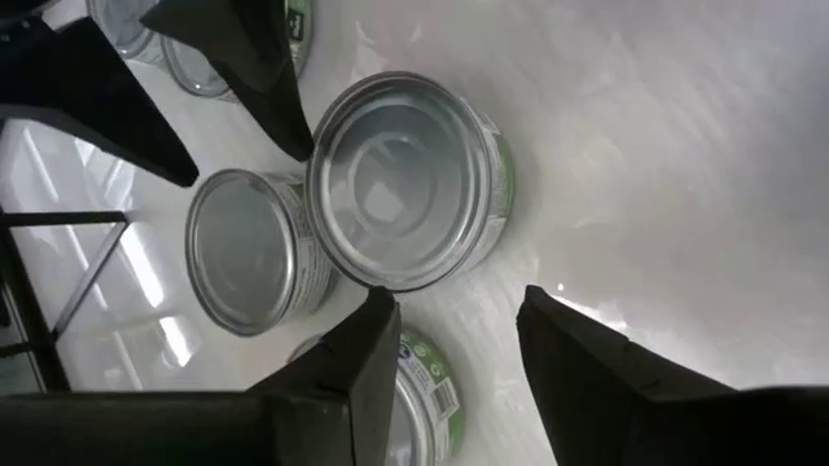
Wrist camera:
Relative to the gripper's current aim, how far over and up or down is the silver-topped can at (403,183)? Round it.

Left: 2cm, up: 2cm.

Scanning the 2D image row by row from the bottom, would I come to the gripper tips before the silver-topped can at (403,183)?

Yes.

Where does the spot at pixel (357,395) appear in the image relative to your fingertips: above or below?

Below.

